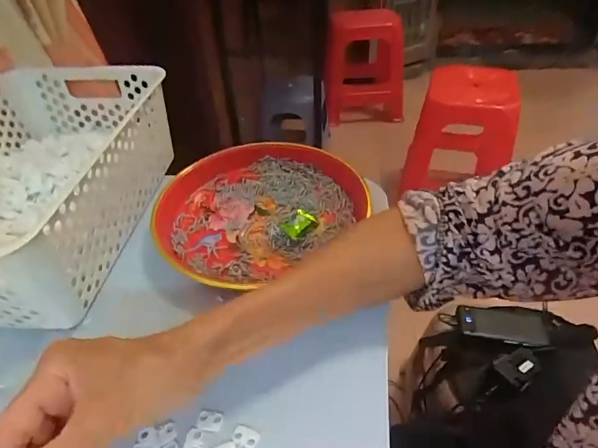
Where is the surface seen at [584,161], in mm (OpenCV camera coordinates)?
(165, -36, 232)

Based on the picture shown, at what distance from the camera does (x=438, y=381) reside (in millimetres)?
743

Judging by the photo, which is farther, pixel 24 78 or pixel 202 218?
pixel 24 78

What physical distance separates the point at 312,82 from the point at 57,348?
75.50 inches

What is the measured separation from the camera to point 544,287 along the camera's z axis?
0.960 ft

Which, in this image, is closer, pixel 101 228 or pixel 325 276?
pixel 325 276

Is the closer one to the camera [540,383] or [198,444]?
[198,444]

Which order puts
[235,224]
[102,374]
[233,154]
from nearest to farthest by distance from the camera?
1. [102,374]
2. [235,224]
3. [233,154]

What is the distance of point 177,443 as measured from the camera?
27.3 cm

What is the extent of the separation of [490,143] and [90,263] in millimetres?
1642

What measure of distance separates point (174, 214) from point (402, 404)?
850 millimetres

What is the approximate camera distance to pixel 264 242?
1.325ft

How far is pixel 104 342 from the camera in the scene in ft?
0.77

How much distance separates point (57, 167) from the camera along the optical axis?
413 mm

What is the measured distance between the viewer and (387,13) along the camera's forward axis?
7.389 ft

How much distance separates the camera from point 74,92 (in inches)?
20.04

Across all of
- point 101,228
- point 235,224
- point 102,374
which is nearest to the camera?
point 102,374

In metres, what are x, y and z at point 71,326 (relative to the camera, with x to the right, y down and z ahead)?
(-0.195, 0.088, 0.343)

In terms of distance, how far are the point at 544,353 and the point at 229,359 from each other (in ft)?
2.10

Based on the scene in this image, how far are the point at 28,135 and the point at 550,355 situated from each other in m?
0.86

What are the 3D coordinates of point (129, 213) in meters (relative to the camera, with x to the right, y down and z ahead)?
(-0.177, -0.011, 0.419)

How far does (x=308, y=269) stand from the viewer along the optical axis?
0.28m

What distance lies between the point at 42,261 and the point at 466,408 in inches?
25.21
